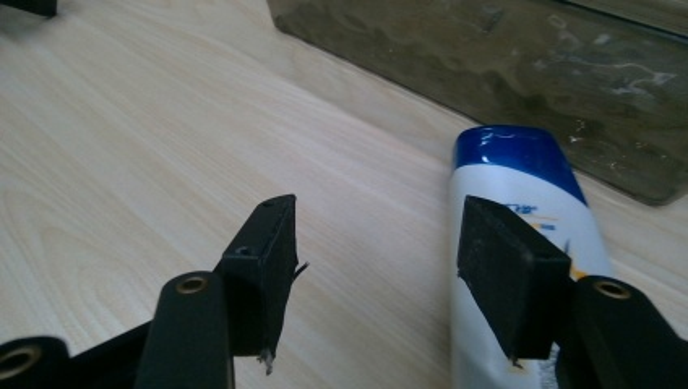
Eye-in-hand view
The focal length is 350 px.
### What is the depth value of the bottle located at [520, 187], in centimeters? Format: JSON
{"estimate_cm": 13.7}

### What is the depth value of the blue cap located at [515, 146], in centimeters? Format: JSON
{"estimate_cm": 14.7}

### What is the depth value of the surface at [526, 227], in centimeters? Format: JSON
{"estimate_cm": 7.9}

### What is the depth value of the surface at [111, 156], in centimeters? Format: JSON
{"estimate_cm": 21.3}

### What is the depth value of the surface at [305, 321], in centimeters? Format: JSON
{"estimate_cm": 15.6}

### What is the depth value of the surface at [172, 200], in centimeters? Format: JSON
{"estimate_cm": 19.4}

